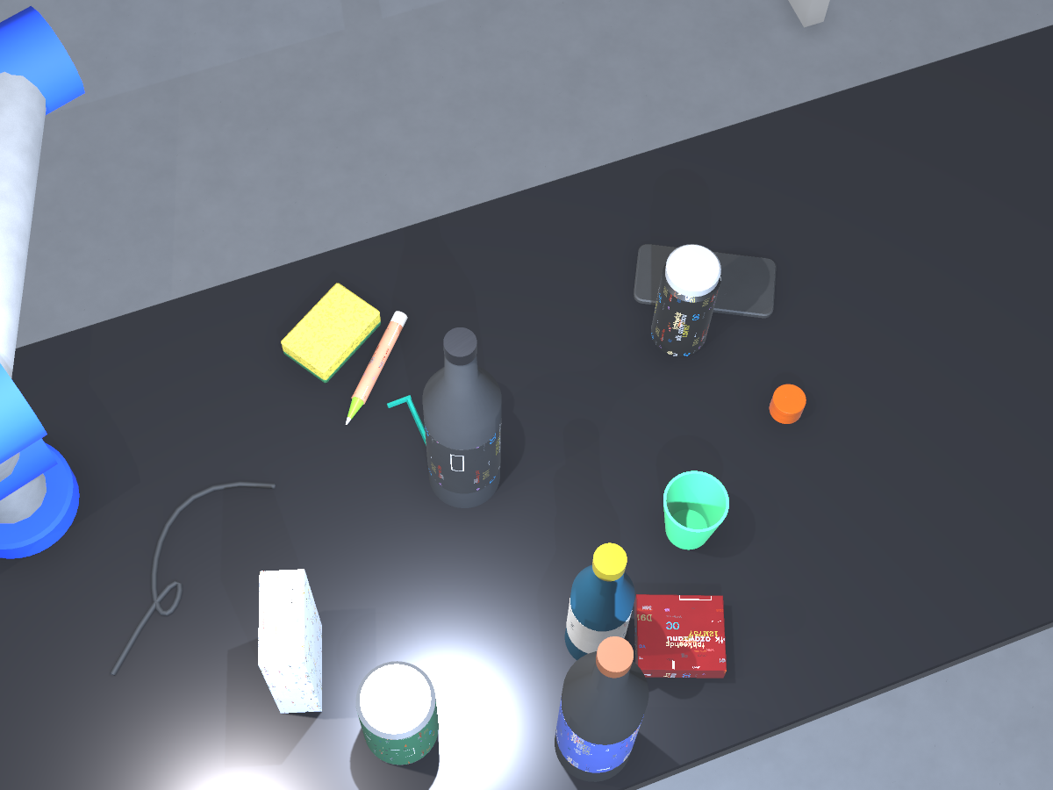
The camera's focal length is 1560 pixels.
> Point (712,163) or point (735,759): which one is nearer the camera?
point (712,163)
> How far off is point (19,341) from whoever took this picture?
2.48 meters
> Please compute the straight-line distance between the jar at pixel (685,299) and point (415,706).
0.50 meters
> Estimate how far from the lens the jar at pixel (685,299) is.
1.61 meters
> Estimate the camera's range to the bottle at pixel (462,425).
1.47 meters
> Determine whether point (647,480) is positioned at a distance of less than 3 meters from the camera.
yes
